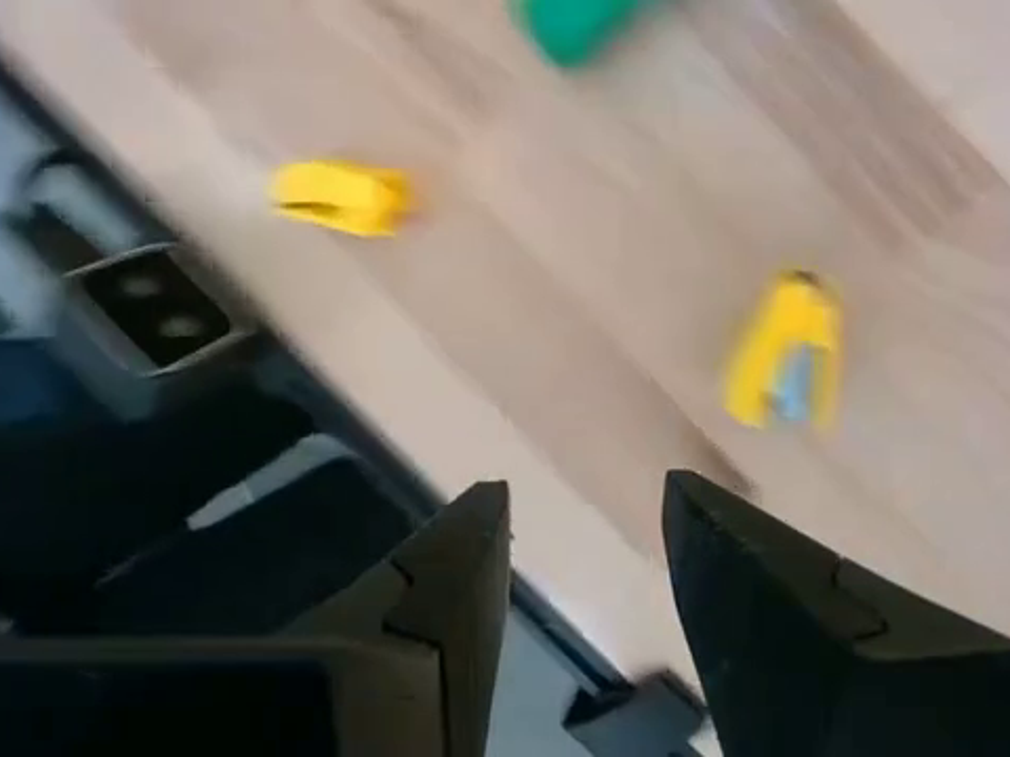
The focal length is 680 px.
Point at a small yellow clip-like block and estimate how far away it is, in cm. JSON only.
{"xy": [344, 196], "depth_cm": 19.2}
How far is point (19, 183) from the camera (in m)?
0.253
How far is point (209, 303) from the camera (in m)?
0.228
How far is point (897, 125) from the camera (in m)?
0.152
